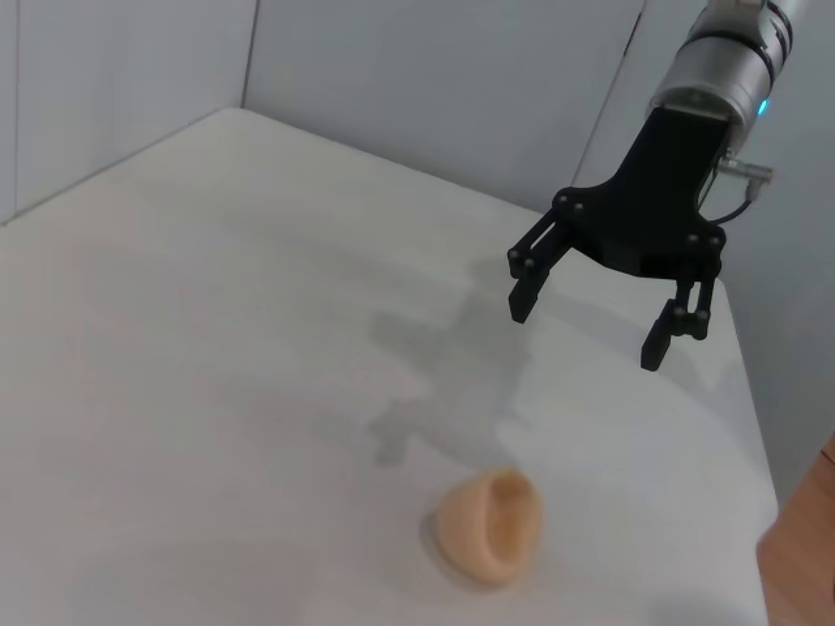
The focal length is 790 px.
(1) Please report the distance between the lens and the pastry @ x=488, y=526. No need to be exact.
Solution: 44 cm
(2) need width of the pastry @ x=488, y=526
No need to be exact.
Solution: 6 cm
